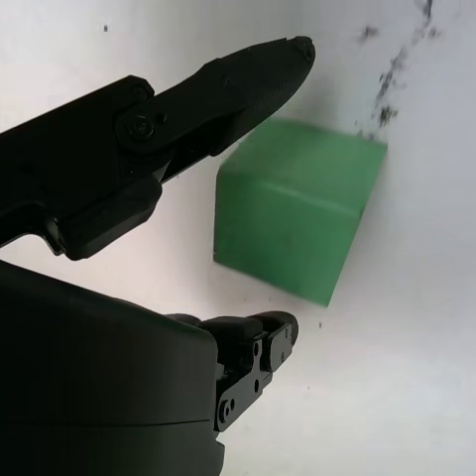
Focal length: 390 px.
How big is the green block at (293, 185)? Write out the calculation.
Physical size ≈ 6.4 cm
Endpoints: (259, 277), (315, 127)
Size in pixels = √((315 − 259)² + (277 − 127)²) = 160 px
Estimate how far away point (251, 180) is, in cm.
13.1
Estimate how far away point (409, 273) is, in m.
0.18
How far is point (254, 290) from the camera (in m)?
0.24
